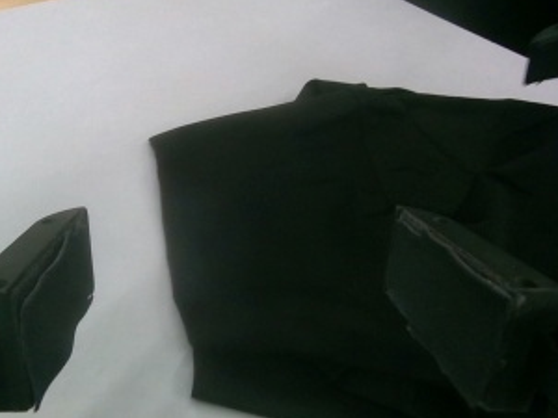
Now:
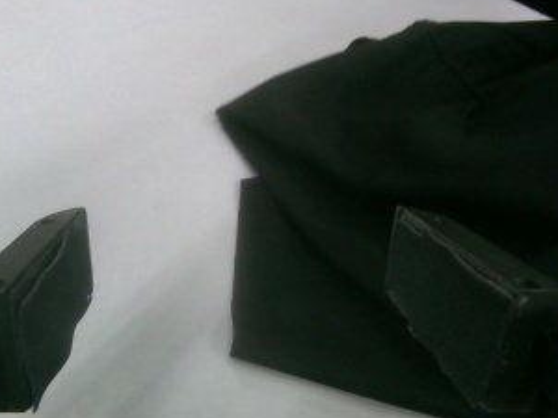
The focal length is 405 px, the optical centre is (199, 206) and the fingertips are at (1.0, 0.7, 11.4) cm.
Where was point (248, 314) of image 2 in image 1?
[209, 355]
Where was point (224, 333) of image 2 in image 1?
[185, 375]
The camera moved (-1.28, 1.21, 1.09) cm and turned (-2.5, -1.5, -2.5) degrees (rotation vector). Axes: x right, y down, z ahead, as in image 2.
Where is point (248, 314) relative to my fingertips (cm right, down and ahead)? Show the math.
Match in image 1: (209, 355)
Lens distortion: small
Without the rotation = (209, 355) rotated by (2.5, 1.5, 2.5) degrees = (213, 336)
Disparity in x = 213 - 248 = -35 px
Pixels from centre = 213 - 199 = 14 px
Depth = (focal length * move right - pixels from centre * move ahead) / disparity = (405 * (-1.28) - 14 * 1.09) / (-35) = (-518.4 - 15.26) / (-35) = -533.66 / (-35) = 15.2 cm
Right of the camera = (x - centre x) * depth / focal length = (248 - 199) * 15.2 / 405 = 1.8 cm
Down from the camera = (y - centre y) * depth / focal length = (314 - 206) * 15.2 / 405 = 4.1 cm
From the fingertips = (right, down, depth) - fingertips = (1.8, 4.1, 15.2) - (1.0, 0.7, 11.4) = (0.8, 3.4, 3.8) cm
Between the fingers? no
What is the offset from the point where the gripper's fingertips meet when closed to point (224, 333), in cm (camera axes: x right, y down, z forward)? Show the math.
Match in image 1: (185, 375)
Lens distortion: small
Without the rotation = (185, 375) rotated by (2.5, 1.5, 2.5) degrees = (189, 354)
Disparity in x = 189 - 224 = -35 px
Pixels from centre = 189 - 199 = -10 px
Depth = (focal length * move right - pixels from centre * move ahead) / disparity = (405 * (-1.28) - (-10) * 1.09) / (-35) = (-518.4 - (-10.9)) / (-35) = -507.5 / (-35) = 14.5 cm
Right of the camera = (x - centre x) * depth / focal length = (224 - 199) * 14.5 / 405 = 0.9 cm
Down from the camera = (y - centre y) * depth / focal length = (333 - 206) * 14.5 / 405 = 4.5 cm
From the fingertips = (right, down, depth) - fingertips = (0.9, 4.5, 14.5) - (1.0, 0.7, 11.4) = (-0.1, 3.8, 3.1) cm
Between the fingers? no
